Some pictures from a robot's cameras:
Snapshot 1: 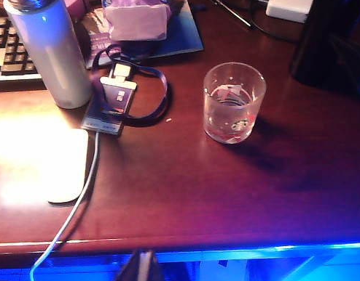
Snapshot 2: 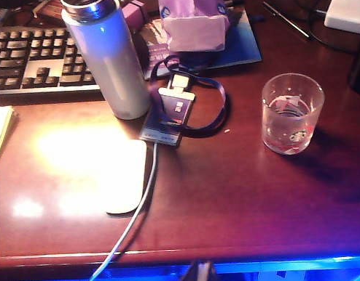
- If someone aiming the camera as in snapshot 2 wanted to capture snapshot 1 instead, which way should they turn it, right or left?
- right
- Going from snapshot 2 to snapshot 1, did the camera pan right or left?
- right
